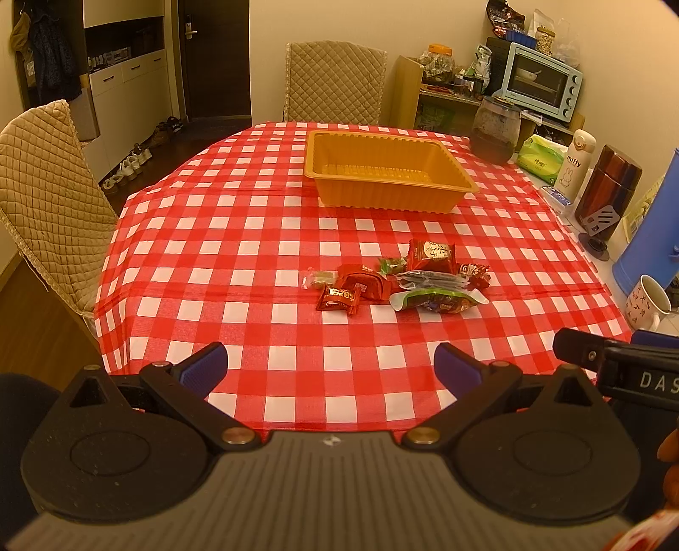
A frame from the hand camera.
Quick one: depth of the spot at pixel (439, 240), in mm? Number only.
452
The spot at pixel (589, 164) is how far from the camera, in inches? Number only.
20.7
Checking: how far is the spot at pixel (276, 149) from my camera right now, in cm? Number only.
64.6
